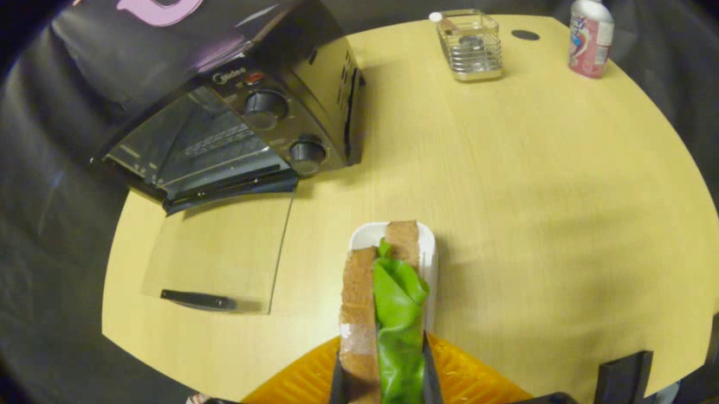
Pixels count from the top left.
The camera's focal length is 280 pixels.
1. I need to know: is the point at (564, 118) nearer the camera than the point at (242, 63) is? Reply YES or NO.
NO
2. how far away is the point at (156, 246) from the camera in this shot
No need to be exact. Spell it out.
Seventeen inches
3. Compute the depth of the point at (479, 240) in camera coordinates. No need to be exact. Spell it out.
Nine inches
